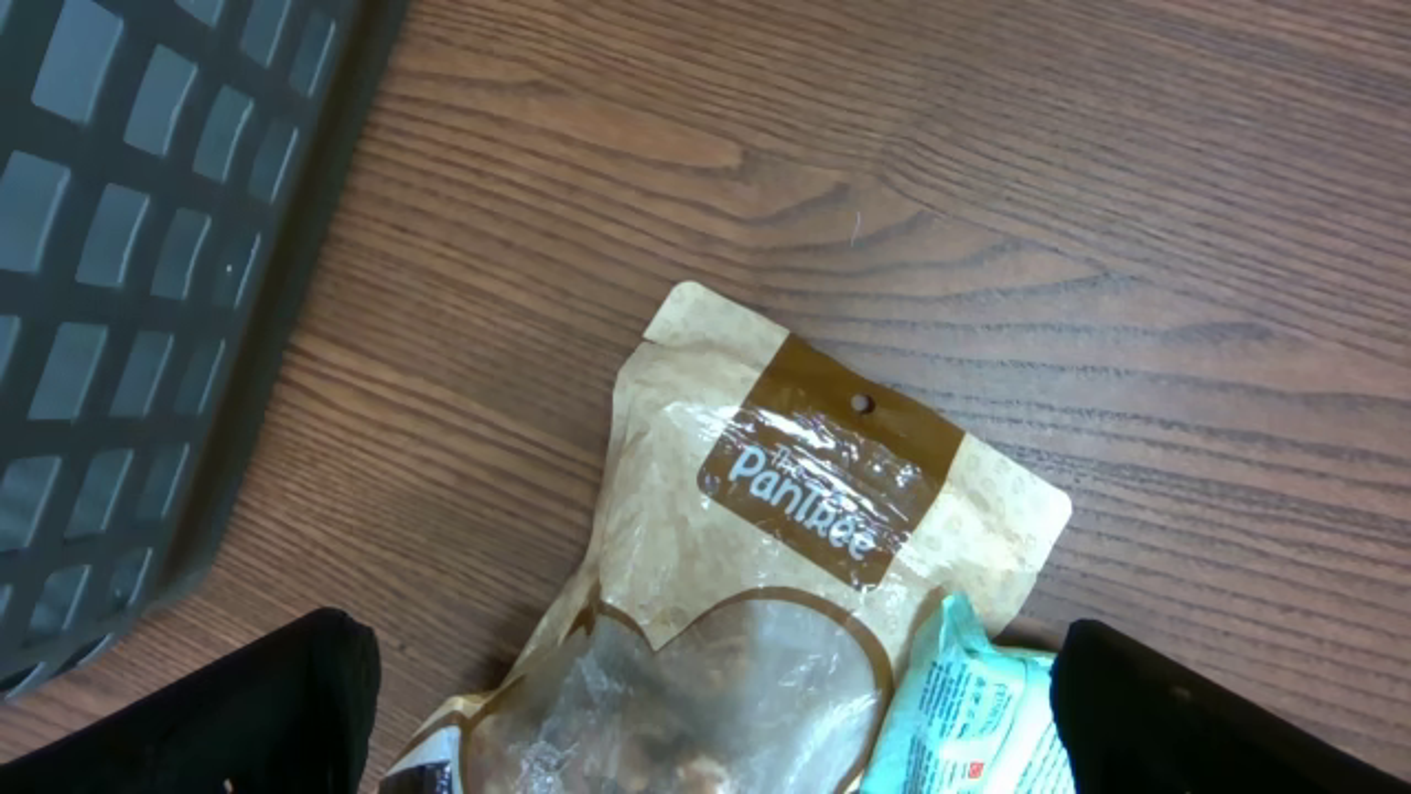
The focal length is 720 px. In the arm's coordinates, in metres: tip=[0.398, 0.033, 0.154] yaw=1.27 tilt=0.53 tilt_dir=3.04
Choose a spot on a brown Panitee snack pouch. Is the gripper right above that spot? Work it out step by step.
Brown Panitee snack pouch: at (805, 506)
Spot straight below the gripper: (753, 527)
Offset right in the picture ≈ 0.017 m
Offset up in the picture ≈ 0.006 m
Picture right, in the arm's axes = (cos(yaw), sin(yaw)) = (cos(1.27), sin(1.27)) = (0.296, 0.955)
Picture up, in the arm's axes = (-sin(yaw), cos(yaw)) = (-0.955, 0.296)
Move = offset right × picture right + offset up × picture up = 0.017 × (0.296, 0.955) + 0.006 × (-0.955, 0.296) = (-0.001, 0.018) m
Target = tip + move = (0.398, 0.033) + (-0.001, 0.018) = (0.397, 0.051) m
Length of the move = √((-0.001)² + 0.018²) = 0.018 m
Lined up (within 0.02 m)? 0.018 < 0.02, so yes
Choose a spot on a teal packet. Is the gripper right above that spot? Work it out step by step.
Teal packet: at (966, 742)
Spot straight below the gripper: (753, 527)
Offset right in the picture ≈ 0.064 m
Offset up in the picture ≈ -0.062 m
Picture right, in the arm's axes = (cos(yaw), sin(yaw)) = (cos(1.27), sin(1.27)) = (0.296, 0.955)
Picture up, in the arm's axes = (-sin(yaw), cos(yaw)) = (-0.955, 0.296)
Move = offset right × picture right + offset up × picture up = 0.064 × (0.296, 0.955) + (-0.062) × (-0.955, 0.296) = (0.078, 0.043) m
Target = tip + move = (0.398, 0.033) + (0.078, 0.043) = (0.476, 0.076) m
Length of the move = √(0.078² + 0.043²) = 0.089 m
Lined up (within 0.02 m)? 0.089 ≥ 0.02, so no
